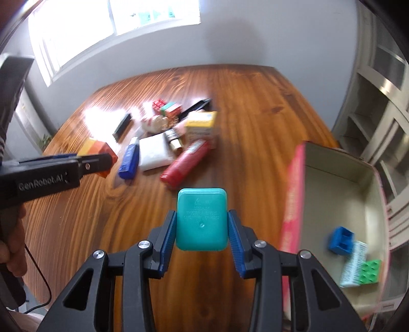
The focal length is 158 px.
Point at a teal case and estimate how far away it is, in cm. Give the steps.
Position in the image: (201, 218)
Endpoints: (201, 188), (201, 251)
Apparent size = 251 − 188 = 63 px
Actual size ≈ 4.8 cm
Distance from the camera = focal length × actual size / apparent size = 158 × 4.8 / 63 = 12.0 cm
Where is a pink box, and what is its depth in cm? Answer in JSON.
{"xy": [291, 194], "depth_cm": 18.4}
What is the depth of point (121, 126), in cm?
33.6
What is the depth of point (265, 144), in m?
0.270
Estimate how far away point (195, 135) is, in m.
0.252
